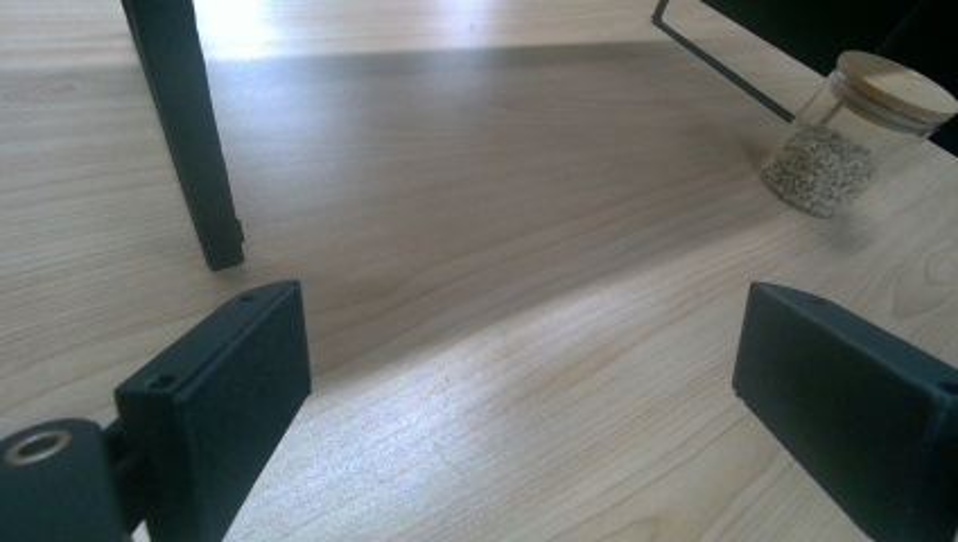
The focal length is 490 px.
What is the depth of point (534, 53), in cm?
36.3
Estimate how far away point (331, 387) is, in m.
0.15
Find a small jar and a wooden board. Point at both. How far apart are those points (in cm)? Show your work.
Small jar: at (848, 136), depth: about 25.5 cm
Wooden board: at (473, 339), depth: about 17.8 cm
Offset across the image: about 21.8 cm
Depth offset = 25.5 - 17.8 = 7.7 cm
Distance = sqrt(offset across the image^2 + depth offset^2) = sqrt(21.8^2 + 7.7^2) = 23.1 cm
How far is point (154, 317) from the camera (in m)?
0.16
